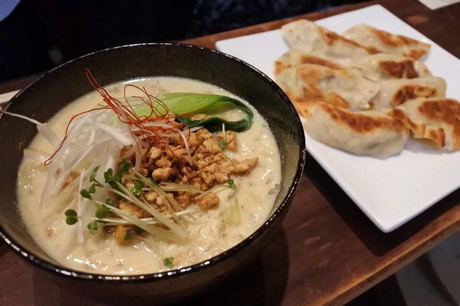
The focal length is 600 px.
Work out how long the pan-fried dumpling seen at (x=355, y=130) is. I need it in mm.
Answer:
84 mm
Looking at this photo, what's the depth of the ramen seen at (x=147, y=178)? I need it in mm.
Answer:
350 mm
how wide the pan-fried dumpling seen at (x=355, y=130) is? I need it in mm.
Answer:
32 mm
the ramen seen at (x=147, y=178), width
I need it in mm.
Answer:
156 mm
